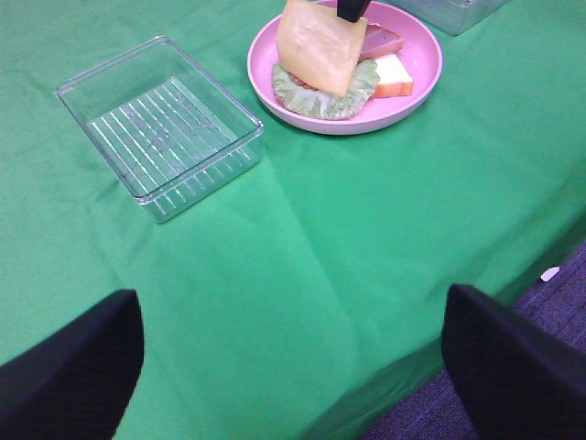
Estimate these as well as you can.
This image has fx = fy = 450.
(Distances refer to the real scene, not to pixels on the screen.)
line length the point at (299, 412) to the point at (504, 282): 20.5 cm.
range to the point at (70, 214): 43.1 cm.
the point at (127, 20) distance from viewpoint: 60.9 cm.
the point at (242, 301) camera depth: 37.0 cm.
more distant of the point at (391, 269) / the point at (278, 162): The point at (278, 162).
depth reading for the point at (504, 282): 38.9 cm.
